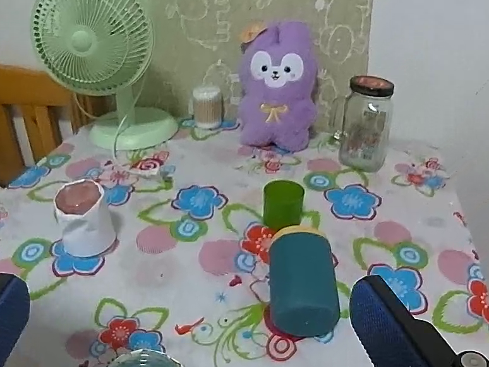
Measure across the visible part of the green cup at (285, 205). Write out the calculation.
True size ≈ 4.8 cm
Edges: (263, 205), (303, 206)
Apparent size = √((303 − 263)² + (206 − 205)²) = 40 px
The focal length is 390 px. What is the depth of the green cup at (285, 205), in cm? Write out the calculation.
Depth = focal length × true size / apparent size = 390 × 4.8 / 40 = 46.8 cm
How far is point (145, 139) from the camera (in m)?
0.70
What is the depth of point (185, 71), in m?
0.76
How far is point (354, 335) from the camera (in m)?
0.32
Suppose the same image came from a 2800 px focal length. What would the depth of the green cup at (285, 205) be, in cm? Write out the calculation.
Depth = focal length × true size / apparent size = 2800 × 4.8 / 40 = 336.0 cm
